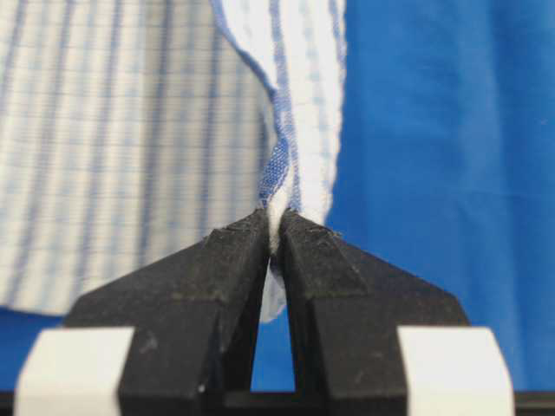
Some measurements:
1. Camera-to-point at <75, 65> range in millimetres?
roughly 271 millimeters
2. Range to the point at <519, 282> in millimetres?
roughly 230 millimeters
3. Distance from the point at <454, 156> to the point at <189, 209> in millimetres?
roughly 121 millimeters
